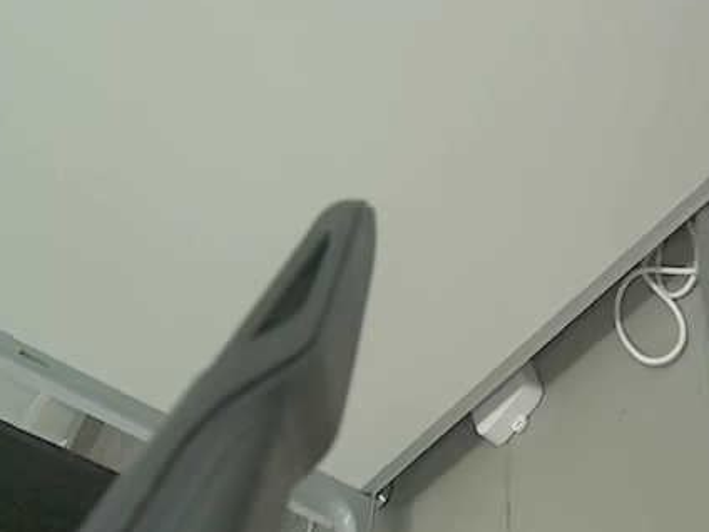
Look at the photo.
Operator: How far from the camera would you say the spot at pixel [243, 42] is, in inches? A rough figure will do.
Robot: The camera is 29 inches from the spot at pixel [243, 42].
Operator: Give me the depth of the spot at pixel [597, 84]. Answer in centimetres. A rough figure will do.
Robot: It's about 73 centimetres away.
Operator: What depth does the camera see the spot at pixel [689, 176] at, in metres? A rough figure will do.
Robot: Maybe 0.77 metres.
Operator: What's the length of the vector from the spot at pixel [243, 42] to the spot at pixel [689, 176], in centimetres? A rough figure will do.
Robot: That's roughly 44 centimetres.
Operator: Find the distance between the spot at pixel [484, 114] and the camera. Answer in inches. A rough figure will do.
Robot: Close to 30 inches.
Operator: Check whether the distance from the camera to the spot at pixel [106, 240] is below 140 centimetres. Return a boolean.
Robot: true
